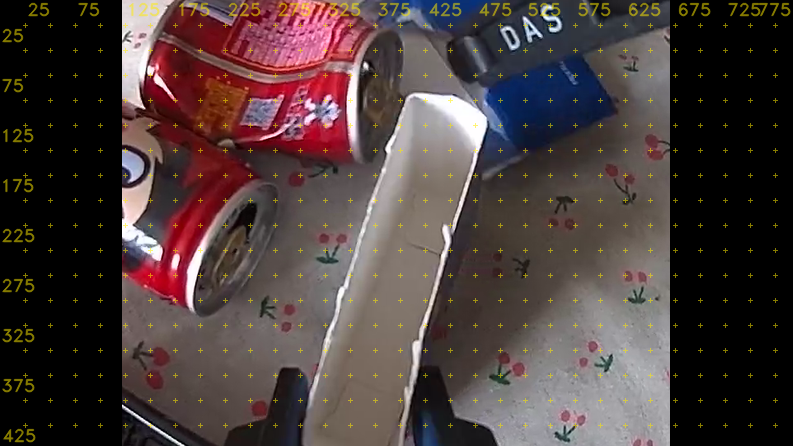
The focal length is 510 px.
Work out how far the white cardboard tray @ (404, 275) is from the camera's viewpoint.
The white cardboard tray @ (404, 275) sits about 11.0 centimeters away.
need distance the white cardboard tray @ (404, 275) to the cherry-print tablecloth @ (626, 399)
About 10.4 centimeters.
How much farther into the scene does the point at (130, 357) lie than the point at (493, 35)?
The gap is 4.6 centimeters.
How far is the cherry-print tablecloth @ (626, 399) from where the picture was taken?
About 15.6 centimeters from the camera.
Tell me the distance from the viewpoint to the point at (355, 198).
17.9 centimeters from the camera.
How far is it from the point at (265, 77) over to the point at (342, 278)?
Roughly 7.2 centimeters in a straight line.
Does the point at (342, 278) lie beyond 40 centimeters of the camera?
No
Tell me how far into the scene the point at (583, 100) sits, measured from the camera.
Roughly 17.9 centimeters from the viewpoint.
